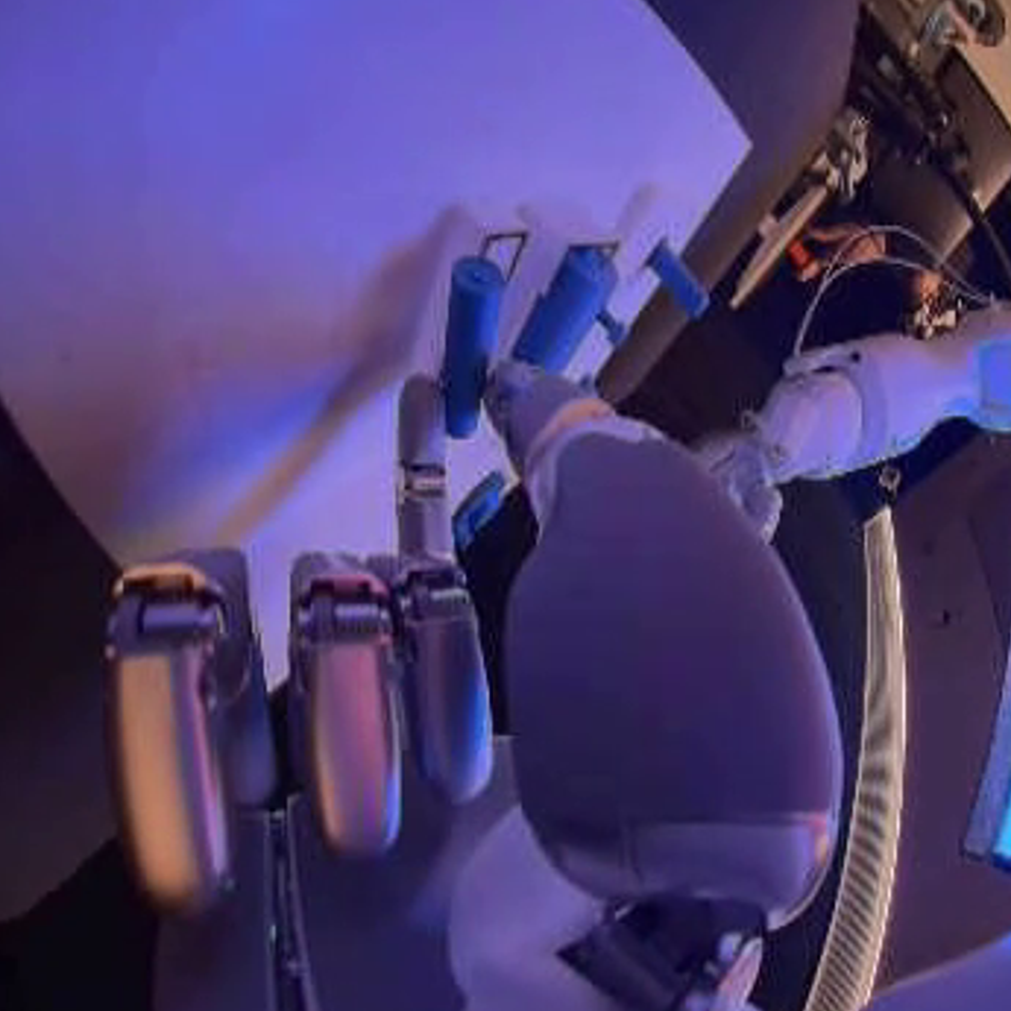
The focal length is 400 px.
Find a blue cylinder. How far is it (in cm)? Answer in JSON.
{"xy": [584, 282], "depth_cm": 12.6}
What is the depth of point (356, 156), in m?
0.07
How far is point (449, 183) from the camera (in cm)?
9.2
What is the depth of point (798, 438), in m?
0.32
